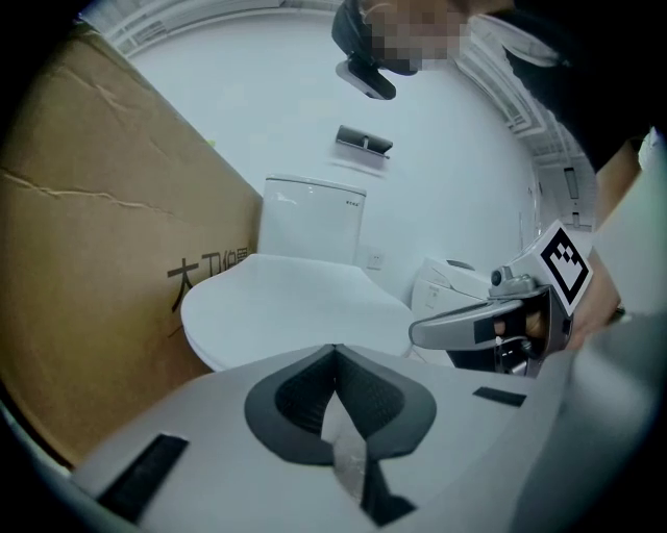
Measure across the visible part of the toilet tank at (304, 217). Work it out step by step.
Real size ≈ 33.7 cm
Edges: (261, 212), (359, 224)
Size in the image = √((359 − 261)² + (224 − 212)²) = 99 px
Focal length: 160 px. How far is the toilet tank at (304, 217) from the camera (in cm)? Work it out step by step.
Depth = focal length × real size / size in the image = 160 × 33.7 / 99 = 54.5 cm
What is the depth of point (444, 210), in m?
0.870
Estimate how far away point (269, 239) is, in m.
0.498
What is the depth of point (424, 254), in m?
0.893
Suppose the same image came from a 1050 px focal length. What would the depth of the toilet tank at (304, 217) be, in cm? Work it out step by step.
Depth = focal length × real size / size in the image = 1050 × 33.7 / 99 = 357.4 cm
